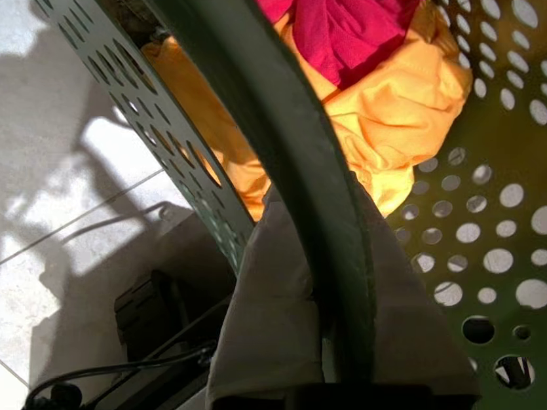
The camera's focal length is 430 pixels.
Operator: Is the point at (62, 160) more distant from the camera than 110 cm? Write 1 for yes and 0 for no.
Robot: 0
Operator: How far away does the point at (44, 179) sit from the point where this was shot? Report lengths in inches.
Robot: Approximately 20.5 in.
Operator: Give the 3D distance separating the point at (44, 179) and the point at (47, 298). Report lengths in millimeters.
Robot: Estimated: 159 mm.
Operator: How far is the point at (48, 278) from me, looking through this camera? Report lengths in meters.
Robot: It's 0.552 m away.
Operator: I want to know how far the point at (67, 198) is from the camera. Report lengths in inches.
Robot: I'd estimate 21.2 in.
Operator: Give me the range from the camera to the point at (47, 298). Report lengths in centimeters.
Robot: Maybe 55.6 cm.
